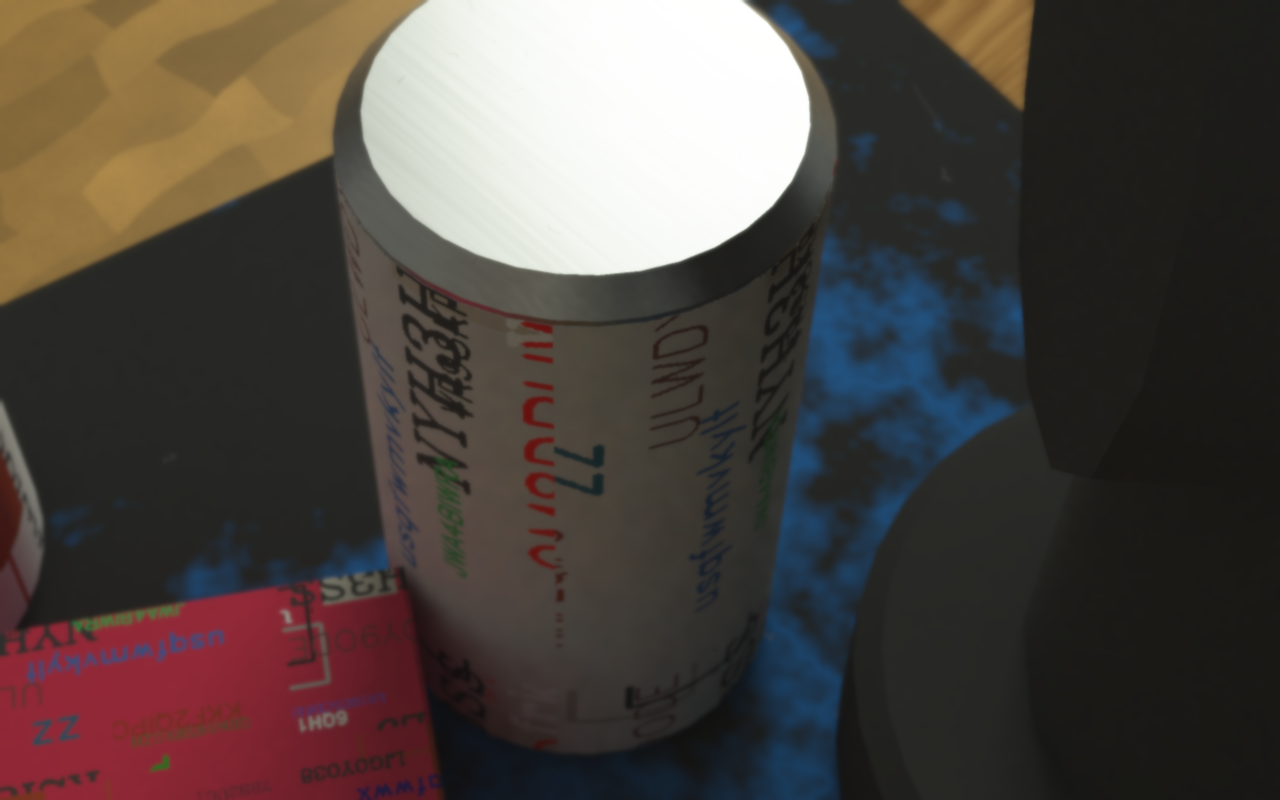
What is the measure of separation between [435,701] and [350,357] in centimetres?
7.8

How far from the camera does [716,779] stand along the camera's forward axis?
1.098 feet

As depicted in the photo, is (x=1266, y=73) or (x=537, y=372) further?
(x=537, y=372)

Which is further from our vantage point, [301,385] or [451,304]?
[301,385]

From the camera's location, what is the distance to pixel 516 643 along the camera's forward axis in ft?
1.001

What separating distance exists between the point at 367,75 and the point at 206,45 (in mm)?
192

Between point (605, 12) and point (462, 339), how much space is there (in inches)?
2.04

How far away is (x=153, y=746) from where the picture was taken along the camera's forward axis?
0.955ft

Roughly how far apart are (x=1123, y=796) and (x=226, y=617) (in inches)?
5.36

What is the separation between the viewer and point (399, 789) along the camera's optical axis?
0.288m

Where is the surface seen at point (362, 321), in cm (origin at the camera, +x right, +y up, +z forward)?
(-3.8, 1.1, 27.1)

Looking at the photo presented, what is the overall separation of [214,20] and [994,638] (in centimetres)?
23.4

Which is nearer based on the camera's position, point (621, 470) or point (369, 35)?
point (621, 470)

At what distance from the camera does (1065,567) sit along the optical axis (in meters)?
0.284

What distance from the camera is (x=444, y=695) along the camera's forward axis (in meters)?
0.334

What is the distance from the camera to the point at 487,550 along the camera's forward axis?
11.29 inches

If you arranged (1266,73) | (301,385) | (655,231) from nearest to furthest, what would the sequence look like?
1. (1266,73)
2. (655,231)
3. (301,385)

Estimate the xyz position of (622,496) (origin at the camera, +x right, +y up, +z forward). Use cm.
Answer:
(-0.2, -1.3, 27.2)

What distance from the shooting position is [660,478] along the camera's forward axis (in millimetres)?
271

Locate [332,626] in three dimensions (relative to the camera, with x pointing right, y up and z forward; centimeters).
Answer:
(-4.7, -3.5, 30.4)

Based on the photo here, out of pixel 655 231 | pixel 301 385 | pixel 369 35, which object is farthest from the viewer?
pixel 369 35

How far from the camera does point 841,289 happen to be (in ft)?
1.314

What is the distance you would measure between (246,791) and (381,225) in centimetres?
9.1
